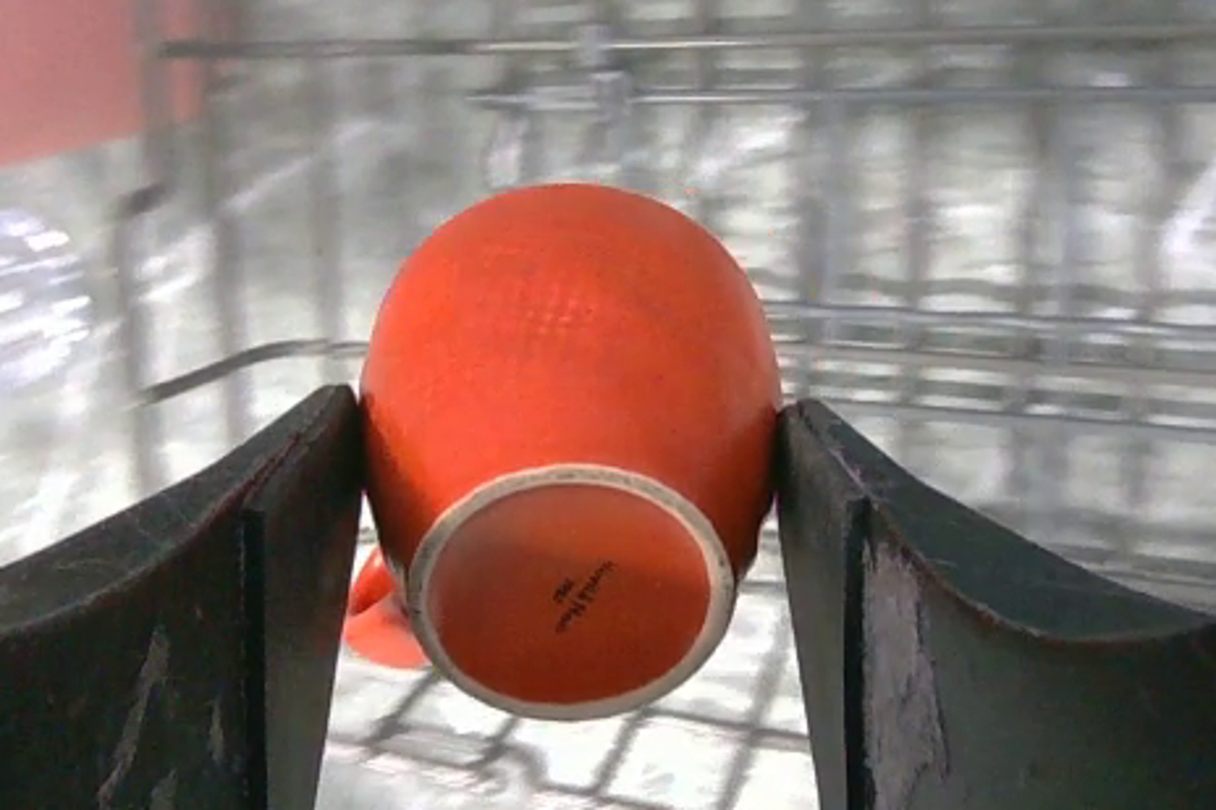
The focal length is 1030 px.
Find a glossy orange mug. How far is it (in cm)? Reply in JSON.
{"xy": [575, 376], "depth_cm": 12.1}
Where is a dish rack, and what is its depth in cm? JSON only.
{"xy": [1128, 35], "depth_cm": 24.6}
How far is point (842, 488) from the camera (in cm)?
11.1
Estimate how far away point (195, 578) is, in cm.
8.4
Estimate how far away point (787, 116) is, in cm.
28.1
